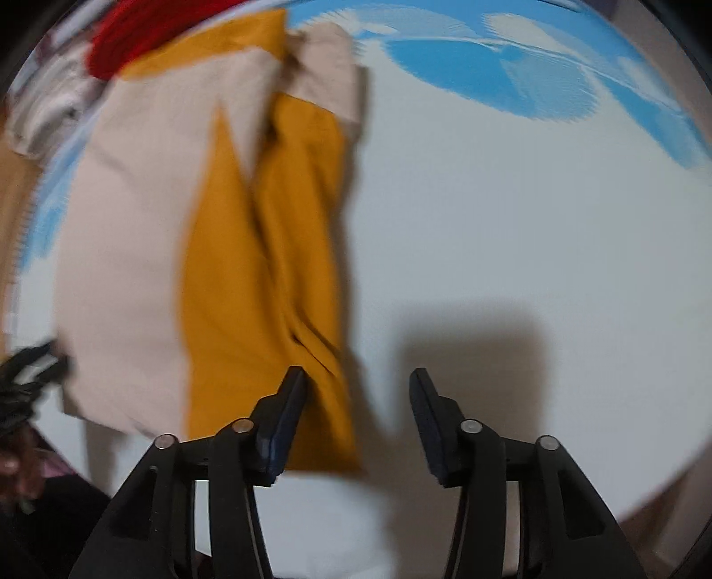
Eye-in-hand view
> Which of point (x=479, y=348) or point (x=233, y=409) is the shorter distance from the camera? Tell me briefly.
Checking point (x=479, y=348) against point (x=233, y=409), the one with less depth is point (x=233, y=409).
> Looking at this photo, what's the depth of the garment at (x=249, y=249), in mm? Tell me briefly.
The distance between the lens and the garment at (x=249, y=249) is 126 mm.
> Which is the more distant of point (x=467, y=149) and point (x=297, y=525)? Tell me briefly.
As for point (x=467, y=149) and point (x=297, y=525), the farther away is point (x=467, y=149).
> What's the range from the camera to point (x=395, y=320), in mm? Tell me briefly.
The camera sees point (x=395, y=320) at a depth of 160 mm.
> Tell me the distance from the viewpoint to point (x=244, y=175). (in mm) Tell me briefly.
Point (x=244, y=175) appears at a camera distance of 131 mm.
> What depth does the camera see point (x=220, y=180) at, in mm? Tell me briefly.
The estimated depth of point (x=220, y=180) from the camera is 129 mm.
